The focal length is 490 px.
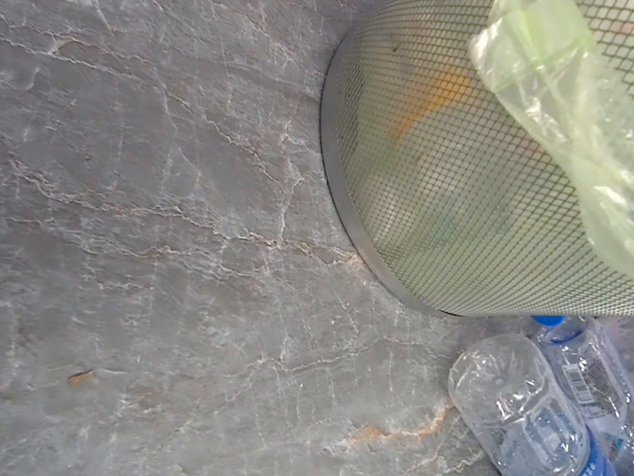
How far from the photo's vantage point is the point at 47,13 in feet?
0.732

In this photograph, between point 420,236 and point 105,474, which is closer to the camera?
point 105,474

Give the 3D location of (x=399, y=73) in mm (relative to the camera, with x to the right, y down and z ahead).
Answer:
(42, -80, 258)

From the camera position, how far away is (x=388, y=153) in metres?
0.268

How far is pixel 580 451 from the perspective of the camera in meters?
0.309

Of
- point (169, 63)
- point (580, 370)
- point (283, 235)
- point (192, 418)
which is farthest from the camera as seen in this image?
point (580, 370)

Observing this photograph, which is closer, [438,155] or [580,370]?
[438,155]

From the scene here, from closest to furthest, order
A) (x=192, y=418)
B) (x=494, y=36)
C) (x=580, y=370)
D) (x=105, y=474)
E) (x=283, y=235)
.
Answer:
(x=494, y=36), (x=105, y=474), (x=192, y=418), (x=283, y=235), (x=580, y=370)

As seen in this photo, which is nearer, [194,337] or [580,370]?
[194,337]

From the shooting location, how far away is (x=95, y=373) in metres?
0.211

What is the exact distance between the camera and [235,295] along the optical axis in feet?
0.840

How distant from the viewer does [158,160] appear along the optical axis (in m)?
0.243

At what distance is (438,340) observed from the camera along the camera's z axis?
34.2cm

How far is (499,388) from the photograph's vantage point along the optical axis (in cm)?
32.2

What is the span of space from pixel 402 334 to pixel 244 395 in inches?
4.69

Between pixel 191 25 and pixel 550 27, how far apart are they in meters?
0.182

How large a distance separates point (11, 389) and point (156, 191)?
0.102 metres

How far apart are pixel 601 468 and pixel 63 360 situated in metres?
0.322

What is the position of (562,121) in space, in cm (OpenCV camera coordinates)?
(8.2, -3.6, 16.9)

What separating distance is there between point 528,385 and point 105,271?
24.7 centimetres

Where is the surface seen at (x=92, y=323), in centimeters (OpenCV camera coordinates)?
(-9.9, 3.5, 21.3)

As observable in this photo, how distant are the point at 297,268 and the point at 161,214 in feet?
0.270

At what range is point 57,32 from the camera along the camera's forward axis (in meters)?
0.224
